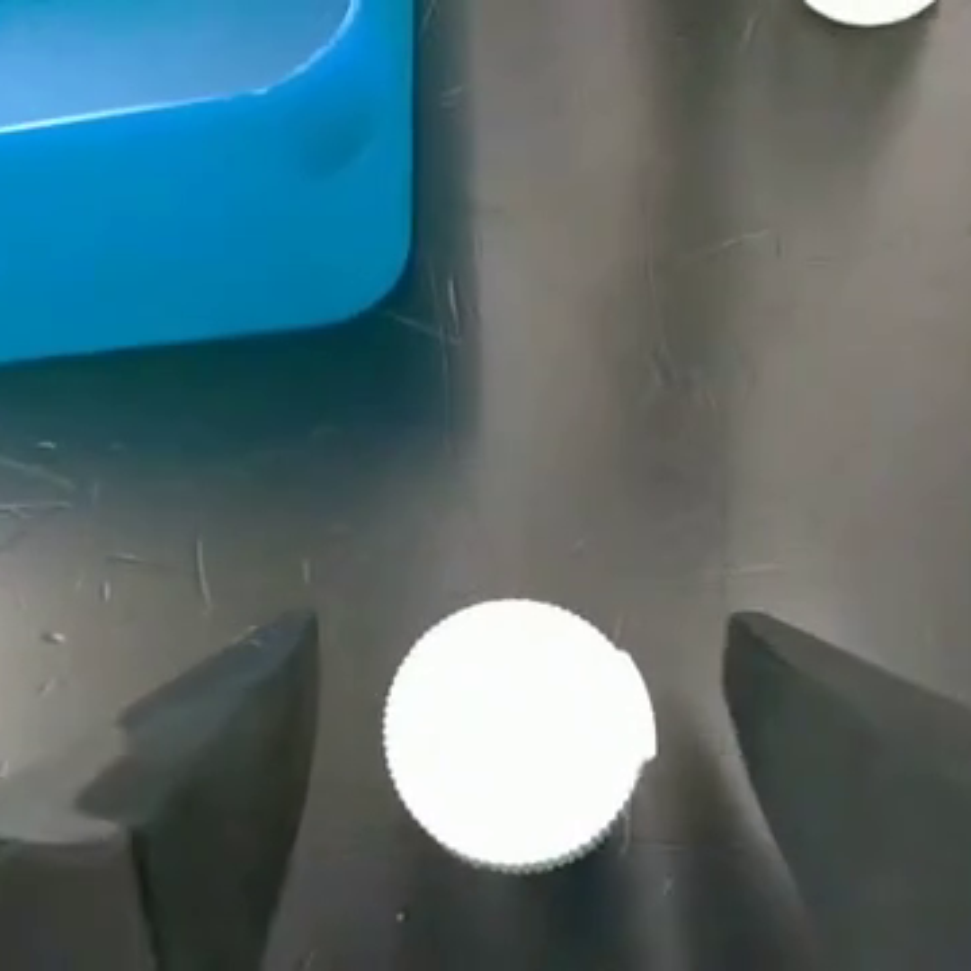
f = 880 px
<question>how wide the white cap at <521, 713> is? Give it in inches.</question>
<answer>That'd be about 1.0 inches.</answer>
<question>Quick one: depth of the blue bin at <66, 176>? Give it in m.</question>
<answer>The depth is 0.139 metres.</answer>
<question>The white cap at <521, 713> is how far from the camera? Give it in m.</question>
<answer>Around 0.085 metres.</answer>
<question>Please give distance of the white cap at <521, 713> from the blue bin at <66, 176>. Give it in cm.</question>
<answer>approx 11.3 centimetres</answer>
